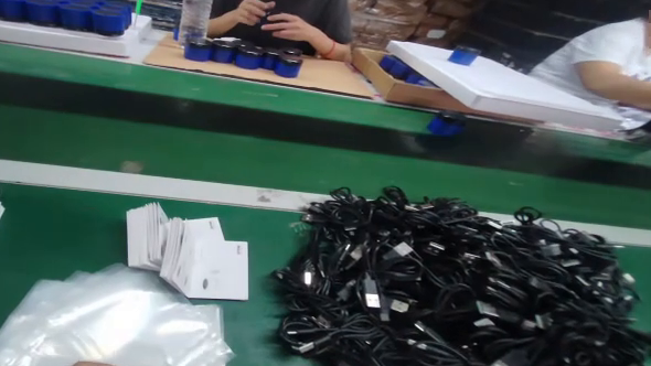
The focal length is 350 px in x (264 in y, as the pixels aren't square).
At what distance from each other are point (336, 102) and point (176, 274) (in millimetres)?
599

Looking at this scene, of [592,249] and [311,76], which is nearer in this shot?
[592,249]

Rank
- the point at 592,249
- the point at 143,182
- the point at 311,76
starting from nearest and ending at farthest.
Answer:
1. the point at 143,182
2. the point at 592,249
3. the point at 311,76

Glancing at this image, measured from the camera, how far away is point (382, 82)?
2.768 ft

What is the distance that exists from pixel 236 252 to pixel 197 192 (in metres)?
0.11

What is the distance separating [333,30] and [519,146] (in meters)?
0.63

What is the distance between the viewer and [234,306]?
30.1cm

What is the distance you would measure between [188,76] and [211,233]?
1.524 feet

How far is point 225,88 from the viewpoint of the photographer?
0.63 metres

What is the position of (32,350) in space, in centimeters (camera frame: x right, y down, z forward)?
(-19.4, 14.9, 20.5)

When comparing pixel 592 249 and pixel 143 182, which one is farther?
pixel 592 249

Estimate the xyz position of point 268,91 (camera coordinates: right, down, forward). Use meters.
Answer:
(-0.119, -0.250, 0.684)

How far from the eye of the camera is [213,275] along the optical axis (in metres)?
0.31

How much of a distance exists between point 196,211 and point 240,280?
10.8cm

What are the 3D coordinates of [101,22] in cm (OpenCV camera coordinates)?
(-43.4, -41.7, 56.7)

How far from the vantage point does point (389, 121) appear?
76.5 centimetres

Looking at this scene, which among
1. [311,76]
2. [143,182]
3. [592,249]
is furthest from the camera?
[311,76]

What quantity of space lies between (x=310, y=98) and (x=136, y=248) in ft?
1.84

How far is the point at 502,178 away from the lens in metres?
0.68

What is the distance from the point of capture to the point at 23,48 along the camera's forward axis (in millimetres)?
522

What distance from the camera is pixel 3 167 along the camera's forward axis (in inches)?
11.81

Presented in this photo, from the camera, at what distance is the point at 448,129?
2.551 ft
